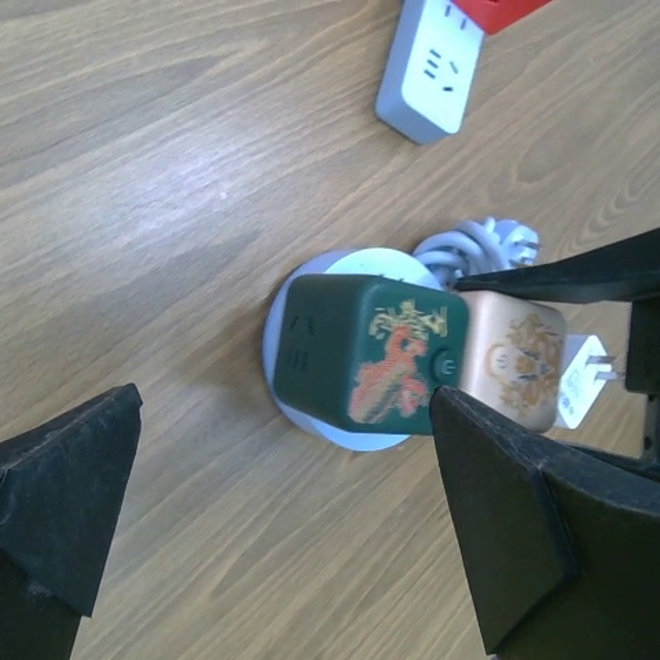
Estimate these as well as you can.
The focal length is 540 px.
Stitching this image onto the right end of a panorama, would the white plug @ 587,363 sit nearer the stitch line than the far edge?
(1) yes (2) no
2
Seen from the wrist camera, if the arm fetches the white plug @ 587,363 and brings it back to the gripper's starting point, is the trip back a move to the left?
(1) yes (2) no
1
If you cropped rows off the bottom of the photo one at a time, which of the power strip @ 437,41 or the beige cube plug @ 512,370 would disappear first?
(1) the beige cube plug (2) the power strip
1
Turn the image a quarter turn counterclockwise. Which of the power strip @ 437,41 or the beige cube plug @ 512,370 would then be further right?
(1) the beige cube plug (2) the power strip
1
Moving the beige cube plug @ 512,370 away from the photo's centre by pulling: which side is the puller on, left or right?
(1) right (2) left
1
